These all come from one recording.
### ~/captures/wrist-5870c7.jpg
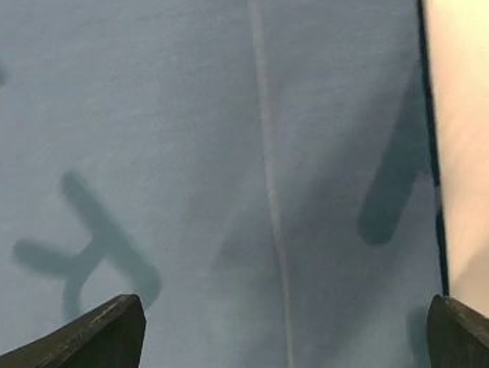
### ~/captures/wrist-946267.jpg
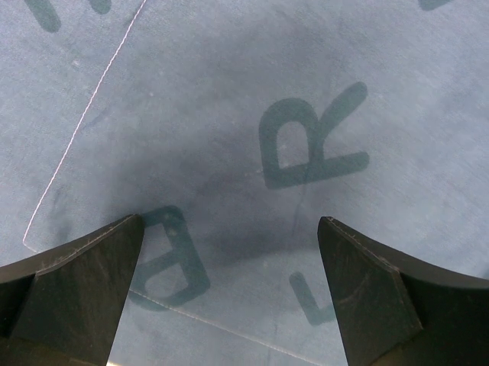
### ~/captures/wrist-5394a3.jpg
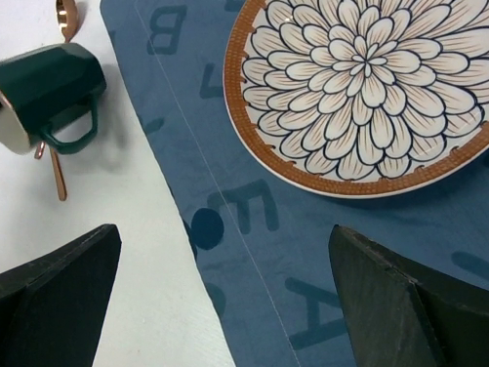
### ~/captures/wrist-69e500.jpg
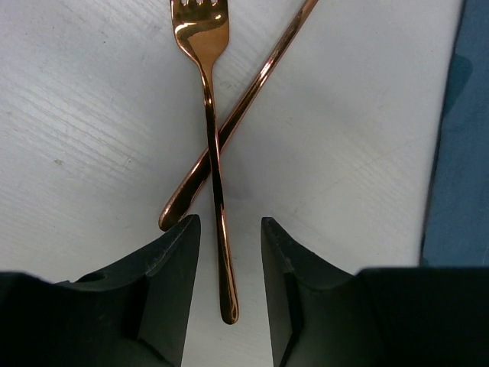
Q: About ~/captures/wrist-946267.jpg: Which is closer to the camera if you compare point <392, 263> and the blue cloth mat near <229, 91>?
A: Point <392, 263> is nearer the lens.
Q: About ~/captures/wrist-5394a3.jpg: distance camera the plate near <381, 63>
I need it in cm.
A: 27.5 cm.
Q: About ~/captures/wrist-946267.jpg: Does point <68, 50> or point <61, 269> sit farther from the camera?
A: My answer is point <68, 50>.
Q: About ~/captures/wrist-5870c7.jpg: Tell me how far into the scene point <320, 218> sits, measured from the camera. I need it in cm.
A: Approximately 16.4 cm.
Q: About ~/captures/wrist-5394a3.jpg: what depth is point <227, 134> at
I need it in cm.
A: Estimated at 32.9 cm.
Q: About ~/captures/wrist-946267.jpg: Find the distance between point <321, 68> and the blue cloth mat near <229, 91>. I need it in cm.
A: 4.5 cm or so.
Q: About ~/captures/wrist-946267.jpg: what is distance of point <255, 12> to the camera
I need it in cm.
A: It's 13.2 cm away.
